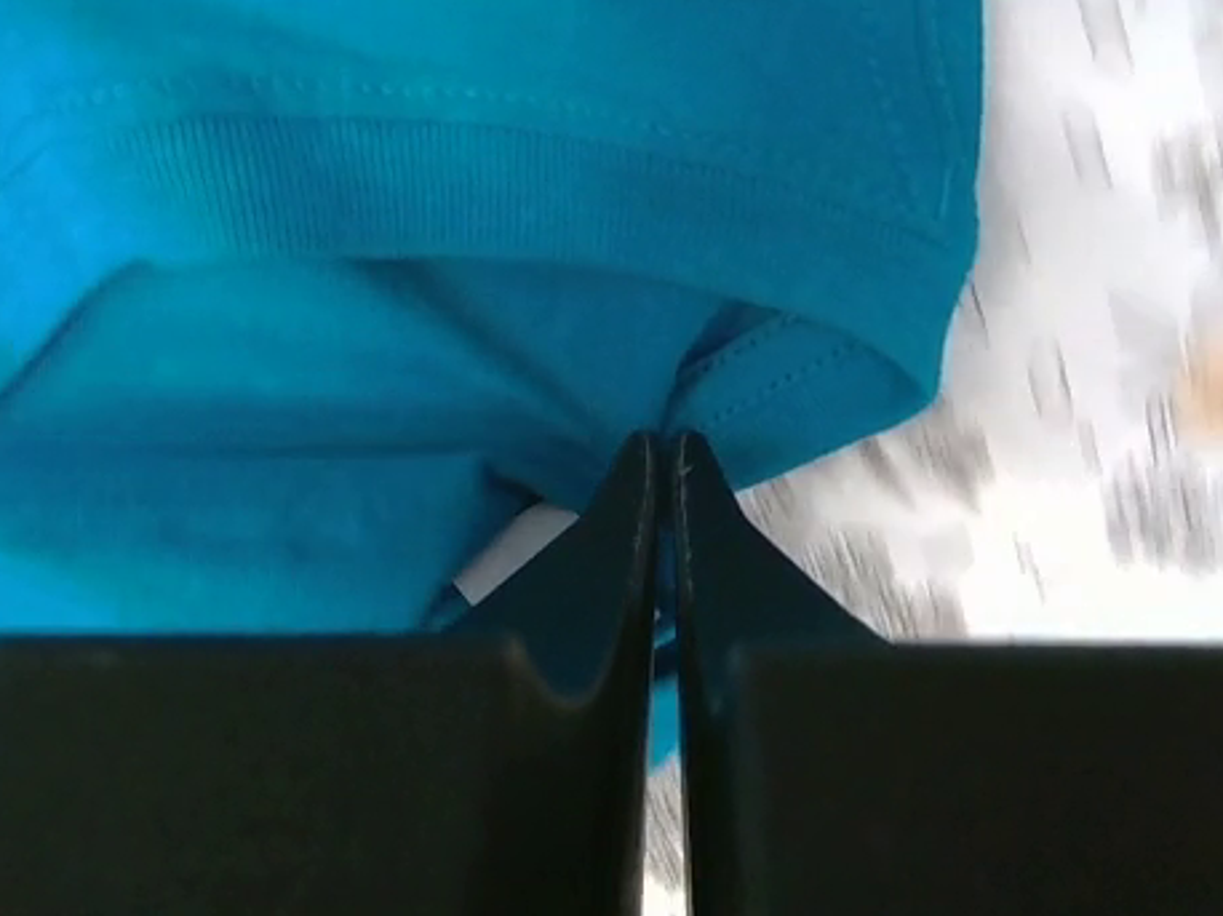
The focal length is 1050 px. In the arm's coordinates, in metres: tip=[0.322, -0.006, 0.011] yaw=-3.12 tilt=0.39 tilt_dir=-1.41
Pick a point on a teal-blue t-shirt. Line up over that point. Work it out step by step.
Teal-blue t-shirt: pixel (388, 86)
Where the gripper would land: (666, 453)
Error right in the image ≈ -0.032 m
Error up in the image ≈ 0.054 m
Image right, in the arm's axes = (cos(yaw), sin(yaw)) = (cos(-3.12), sin(-3.12)) = (-1.000, -0.022)
Image up, in the arm's axes = (-sin(yaw), cos(yaw)) = (0.022, -1.000)
Move = error right · image right + error up · image up = -0.032 · (-1.000, -0.022) + 0.054 · (0.022, -1.000) = (0.033, -0.053) m
Goal = tip + move = (0.322, -0.006) + (0.033, -0.053) = (0.355, -0.059) m
Distance to move = √(0.033² + (-0.053)²) = 0.062 m
Already lined up (within 0.02 m)? 0.062 ≥ 0.02, so no
